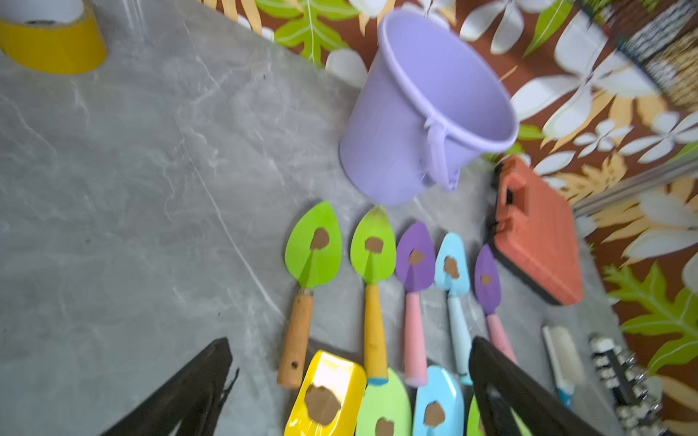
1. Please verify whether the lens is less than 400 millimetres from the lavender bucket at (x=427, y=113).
yes
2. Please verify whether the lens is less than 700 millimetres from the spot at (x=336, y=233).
yes
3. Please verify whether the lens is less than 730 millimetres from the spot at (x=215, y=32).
yes
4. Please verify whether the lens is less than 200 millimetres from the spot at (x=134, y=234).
no
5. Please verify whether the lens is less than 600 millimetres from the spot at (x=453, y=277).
yes
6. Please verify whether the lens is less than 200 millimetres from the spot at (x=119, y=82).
no
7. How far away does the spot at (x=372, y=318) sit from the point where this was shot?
290 millimetres
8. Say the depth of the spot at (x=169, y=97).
320 millimetres
